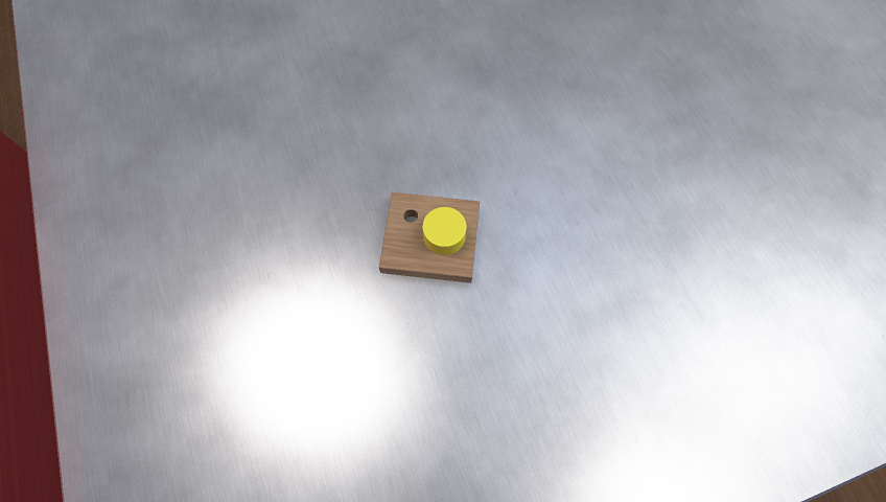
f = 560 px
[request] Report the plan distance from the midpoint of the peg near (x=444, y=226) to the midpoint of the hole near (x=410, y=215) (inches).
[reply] 1.1 inches
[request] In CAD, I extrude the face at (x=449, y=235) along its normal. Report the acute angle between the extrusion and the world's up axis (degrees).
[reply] 0 degrees
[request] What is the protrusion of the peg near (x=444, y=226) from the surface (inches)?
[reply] 0.6 inches
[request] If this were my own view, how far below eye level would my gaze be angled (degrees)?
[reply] 67 degrees
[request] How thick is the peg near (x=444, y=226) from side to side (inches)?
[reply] 1.1 inches
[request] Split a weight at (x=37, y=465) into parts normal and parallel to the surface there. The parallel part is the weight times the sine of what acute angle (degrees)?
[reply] 90 degrees
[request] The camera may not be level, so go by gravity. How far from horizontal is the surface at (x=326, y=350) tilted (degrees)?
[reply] 0 degrees
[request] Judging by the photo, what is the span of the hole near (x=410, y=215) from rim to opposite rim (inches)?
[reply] 0.4 inches
